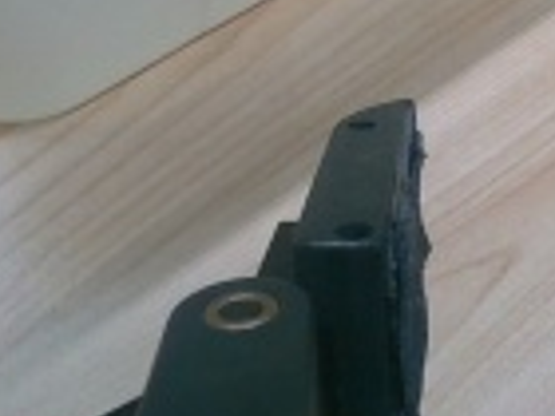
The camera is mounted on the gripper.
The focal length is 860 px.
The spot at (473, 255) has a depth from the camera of 20 centimeters.
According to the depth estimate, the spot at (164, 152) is 21 centimeters from the camera.
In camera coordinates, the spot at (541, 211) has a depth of 20 centimeters.
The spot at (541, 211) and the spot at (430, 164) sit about 3 centimeters from each other.
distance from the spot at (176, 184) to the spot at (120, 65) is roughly 3 centimeters
